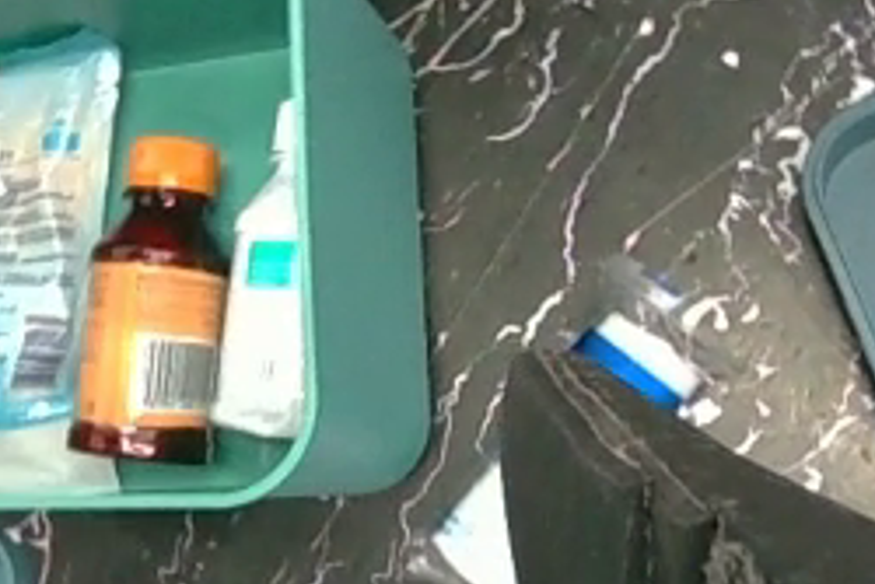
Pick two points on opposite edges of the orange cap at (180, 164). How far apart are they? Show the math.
Real size ≈ 2.7 cm
Opposite edges: (131, 159), (218, 168)
Apparent size = √((218 − 131)² + (168 − 159)²) = 87 px
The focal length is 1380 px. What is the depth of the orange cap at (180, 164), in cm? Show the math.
Distance = focal length × real size ÷ apparent size = 1380 × 2.7 ÷ 87 = 42.8 cm
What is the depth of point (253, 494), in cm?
30.3
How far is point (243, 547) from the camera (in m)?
0.43
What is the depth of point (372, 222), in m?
0.36
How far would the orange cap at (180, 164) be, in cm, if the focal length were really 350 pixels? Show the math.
Distance = focal length × real size ÷ apparent size = 350 × 2.7 ÷ 87 = 10.9 cm
